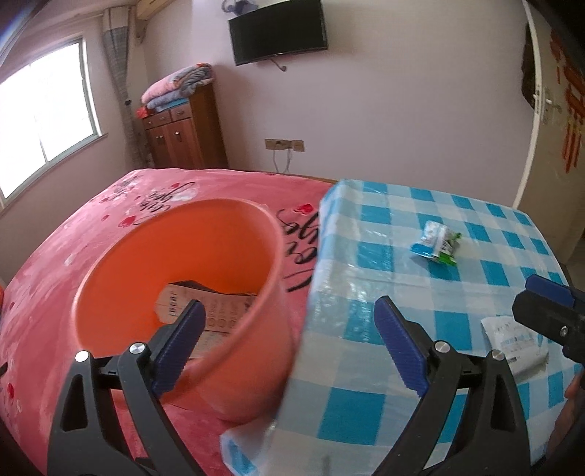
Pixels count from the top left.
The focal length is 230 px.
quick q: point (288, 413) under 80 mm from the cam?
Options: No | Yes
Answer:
No
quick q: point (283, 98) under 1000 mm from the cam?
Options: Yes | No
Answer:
No
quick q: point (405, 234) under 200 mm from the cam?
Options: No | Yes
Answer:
No
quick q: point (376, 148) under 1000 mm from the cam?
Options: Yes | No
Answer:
No
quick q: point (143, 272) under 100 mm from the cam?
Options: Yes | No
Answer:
No
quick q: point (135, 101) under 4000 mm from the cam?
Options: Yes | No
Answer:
Yes
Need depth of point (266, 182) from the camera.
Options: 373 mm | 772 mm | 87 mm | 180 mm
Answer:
772 mm
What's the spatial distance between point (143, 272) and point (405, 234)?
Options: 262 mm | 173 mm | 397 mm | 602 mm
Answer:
397 mm
